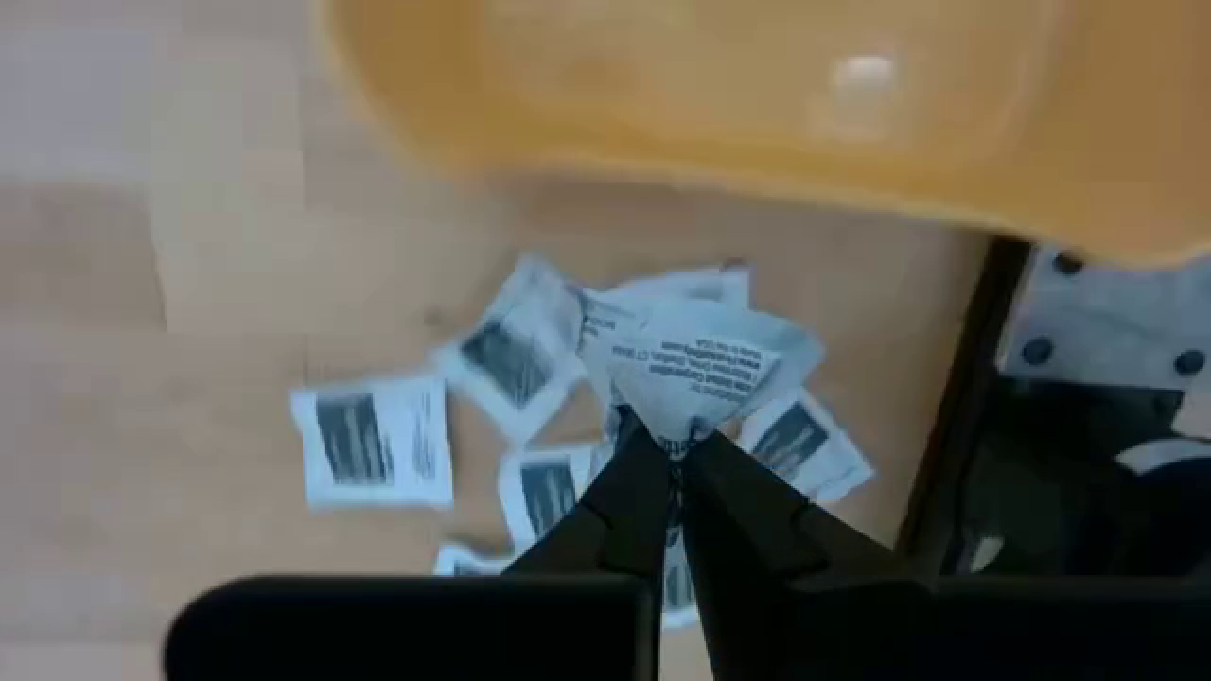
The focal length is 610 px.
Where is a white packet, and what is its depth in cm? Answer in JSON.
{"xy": [371, 422], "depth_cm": 22.4}
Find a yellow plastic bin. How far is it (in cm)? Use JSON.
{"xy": [998, 114], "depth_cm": 19.6}
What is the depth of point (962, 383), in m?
0.222
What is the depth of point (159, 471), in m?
0.227
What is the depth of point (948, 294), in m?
0.218
